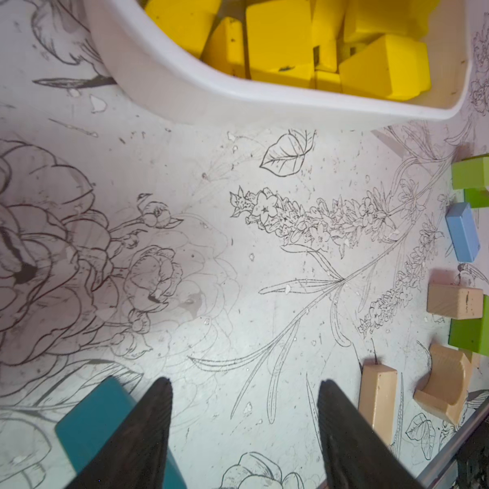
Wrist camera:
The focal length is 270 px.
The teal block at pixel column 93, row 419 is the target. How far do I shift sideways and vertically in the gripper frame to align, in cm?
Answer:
6.8 cm to the left, 3.4 cm down
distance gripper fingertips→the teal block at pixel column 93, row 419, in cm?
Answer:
approx. 7.7 cm
